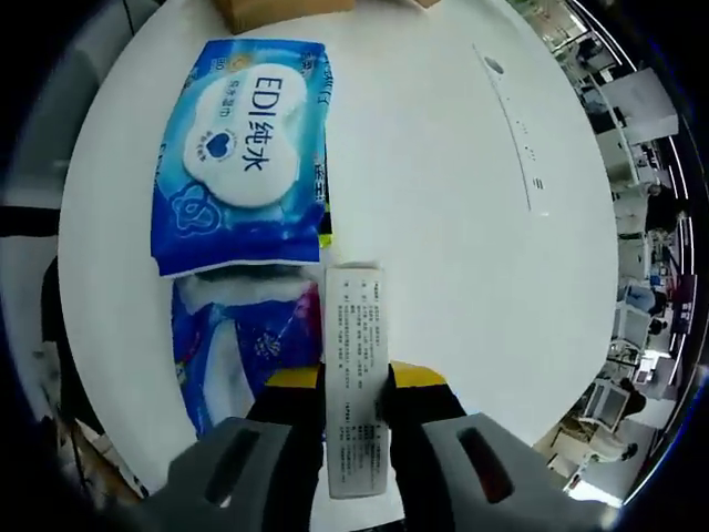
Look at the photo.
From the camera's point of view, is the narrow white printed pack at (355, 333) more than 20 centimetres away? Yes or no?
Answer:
No
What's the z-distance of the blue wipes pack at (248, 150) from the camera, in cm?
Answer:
11 centimetres
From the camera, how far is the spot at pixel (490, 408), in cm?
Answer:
20 centimetres
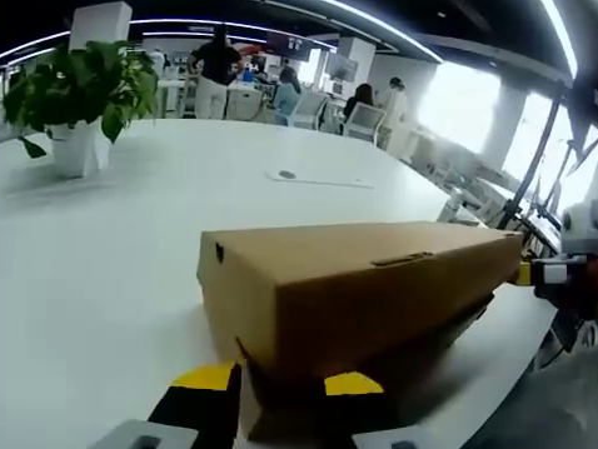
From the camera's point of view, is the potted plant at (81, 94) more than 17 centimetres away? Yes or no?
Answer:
Yes
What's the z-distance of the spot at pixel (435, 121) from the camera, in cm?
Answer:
402 centimetres
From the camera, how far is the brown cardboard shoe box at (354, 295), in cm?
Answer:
8 centimetres
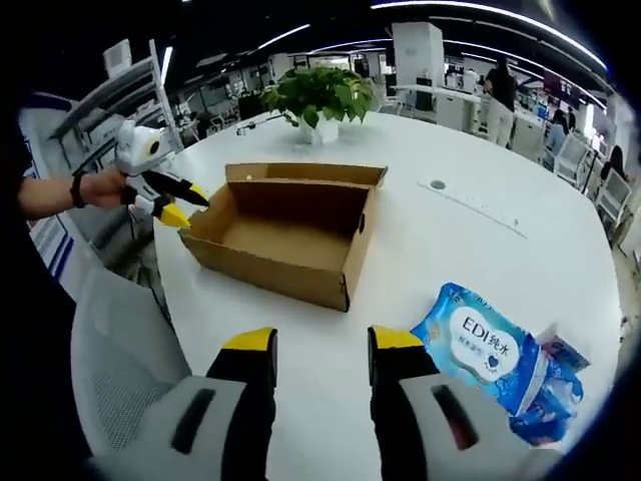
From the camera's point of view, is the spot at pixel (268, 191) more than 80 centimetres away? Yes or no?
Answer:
No
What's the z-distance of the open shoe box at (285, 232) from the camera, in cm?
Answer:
38 centimetres
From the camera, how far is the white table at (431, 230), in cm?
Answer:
33 centimetres
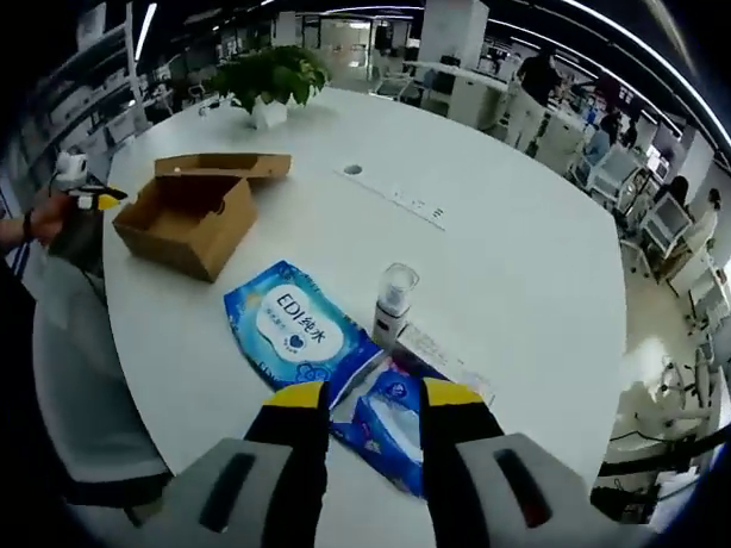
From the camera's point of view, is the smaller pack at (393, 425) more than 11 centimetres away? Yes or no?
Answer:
Yes
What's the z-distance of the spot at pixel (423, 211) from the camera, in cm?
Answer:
44 centimetres
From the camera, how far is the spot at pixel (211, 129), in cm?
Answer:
75 centimetres
